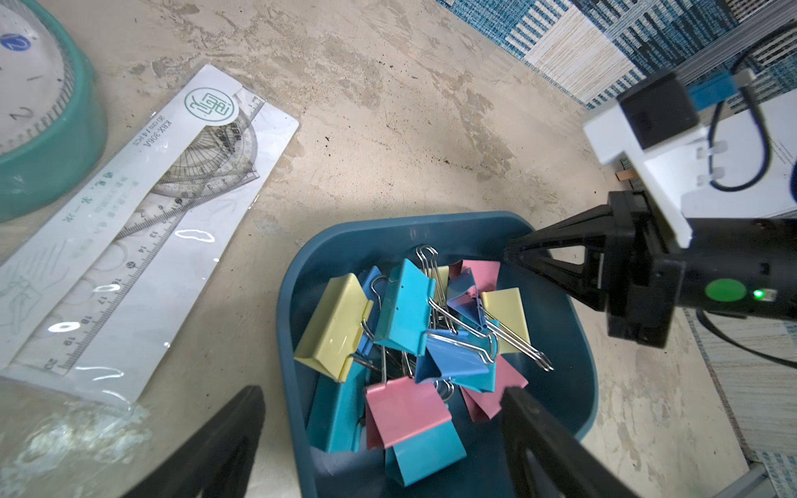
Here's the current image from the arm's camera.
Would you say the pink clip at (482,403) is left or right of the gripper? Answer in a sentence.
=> To center on the pink clip at (482,403), the arm must translate right.
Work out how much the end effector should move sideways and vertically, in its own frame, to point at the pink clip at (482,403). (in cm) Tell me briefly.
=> The gripper should go 7.2 centimeters right and 11.5 centimeters down.
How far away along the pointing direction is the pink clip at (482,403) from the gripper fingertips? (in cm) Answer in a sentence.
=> The fingertips would draw even with the pink clip at (482,403) after a forward move of 7.9 centimeters.
